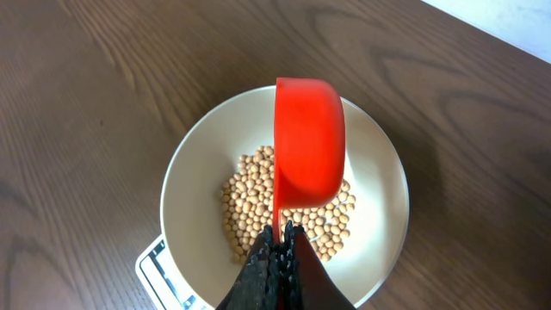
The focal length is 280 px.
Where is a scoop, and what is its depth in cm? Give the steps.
Pixel: (308, 117)
Edge pixels: (274, 160), (343, 160)
Span in the image = 343 - 274 = 69 px
True span ~ 2.4 cm
Distance = focal length * true span / span in the image = 280 * 2.4 / 69 = 9.7 cm
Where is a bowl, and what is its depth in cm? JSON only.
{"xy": [234, 129], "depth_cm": 24.2}
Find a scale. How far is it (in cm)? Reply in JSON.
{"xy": [169, 291], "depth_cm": 25.7}
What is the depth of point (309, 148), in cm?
9.5
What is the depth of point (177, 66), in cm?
38.1
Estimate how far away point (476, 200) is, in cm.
26.0
